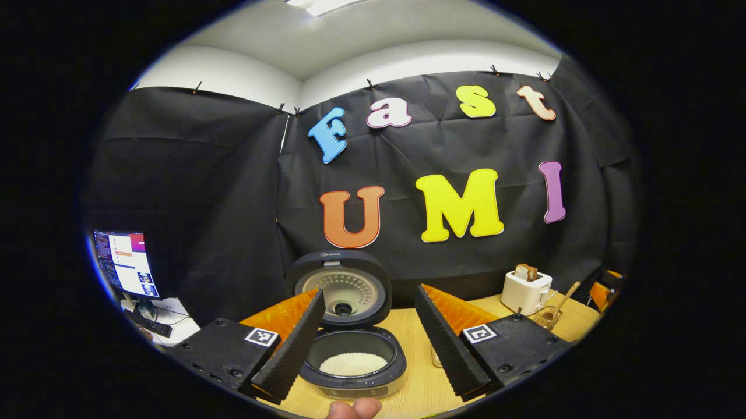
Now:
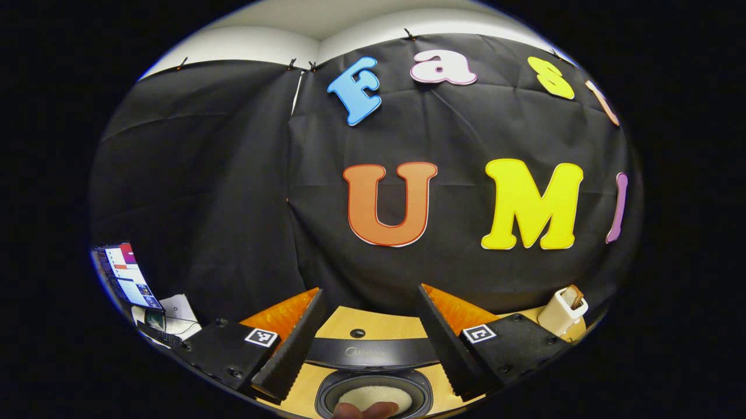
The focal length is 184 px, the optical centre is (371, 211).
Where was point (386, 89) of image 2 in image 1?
[350, 134]
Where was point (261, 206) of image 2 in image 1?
[256, 222]
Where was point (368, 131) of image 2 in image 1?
[337, 166]
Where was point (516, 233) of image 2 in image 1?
[447, 227]
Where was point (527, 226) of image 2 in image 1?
[455, 221]
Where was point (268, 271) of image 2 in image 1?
[259, 277]
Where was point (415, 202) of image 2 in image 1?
[370, 214]
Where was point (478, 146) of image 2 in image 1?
[410, 170]
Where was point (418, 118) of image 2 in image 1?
[370, 156]
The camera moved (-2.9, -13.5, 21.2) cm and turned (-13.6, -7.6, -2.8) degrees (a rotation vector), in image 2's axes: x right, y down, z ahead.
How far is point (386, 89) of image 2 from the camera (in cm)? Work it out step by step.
In image 1: (350, 134)
Lens distortion: too large to triangulate
Depth by eye ≈ 50.0 cm
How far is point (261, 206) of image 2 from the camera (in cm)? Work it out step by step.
In image 1: (256, 222)
Lens distortion: too large to triangulate
Depth by eye ≈ 64.0 cm
